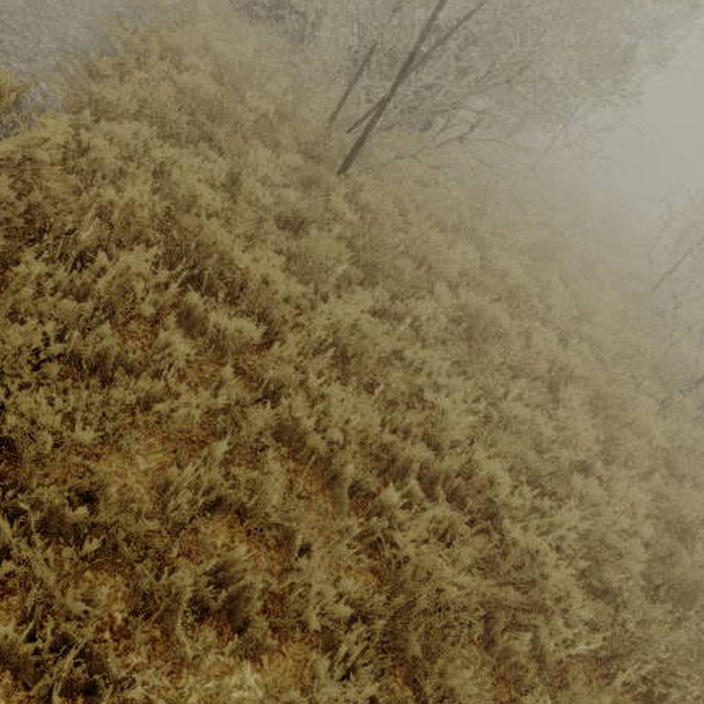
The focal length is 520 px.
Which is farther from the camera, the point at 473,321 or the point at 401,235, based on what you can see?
the point at 401,235

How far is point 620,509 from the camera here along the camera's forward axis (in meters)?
5.49

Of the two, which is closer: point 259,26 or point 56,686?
point 56,686

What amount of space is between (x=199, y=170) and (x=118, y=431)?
3340 mm

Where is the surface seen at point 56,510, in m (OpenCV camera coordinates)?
(-1.51, 0.79, 2.71)

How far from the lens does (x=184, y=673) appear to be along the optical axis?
9.29ft

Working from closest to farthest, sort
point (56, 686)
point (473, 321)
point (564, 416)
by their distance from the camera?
1. point (56, 686)
2. point (564, 416)
3. point (473, 321)

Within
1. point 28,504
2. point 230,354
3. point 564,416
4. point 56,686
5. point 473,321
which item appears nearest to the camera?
point 56,686

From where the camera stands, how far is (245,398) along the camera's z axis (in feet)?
13.2

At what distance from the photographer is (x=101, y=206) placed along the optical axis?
14.6 feet

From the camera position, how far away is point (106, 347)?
3.56 meters

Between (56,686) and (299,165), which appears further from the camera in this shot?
(299,165)

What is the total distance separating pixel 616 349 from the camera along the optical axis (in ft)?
28.6

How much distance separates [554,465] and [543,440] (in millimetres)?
284

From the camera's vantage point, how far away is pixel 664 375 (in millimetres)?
9788

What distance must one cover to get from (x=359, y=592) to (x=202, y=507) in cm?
114

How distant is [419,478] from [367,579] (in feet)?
3.80

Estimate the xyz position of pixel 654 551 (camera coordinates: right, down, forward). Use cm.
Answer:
(314, 204, 585)

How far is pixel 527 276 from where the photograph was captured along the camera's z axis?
10.3 metres

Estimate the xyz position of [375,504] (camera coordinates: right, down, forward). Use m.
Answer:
(0.17, 1.12, 4.12)

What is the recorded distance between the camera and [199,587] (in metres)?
3.15

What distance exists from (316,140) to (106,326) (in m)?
6.64
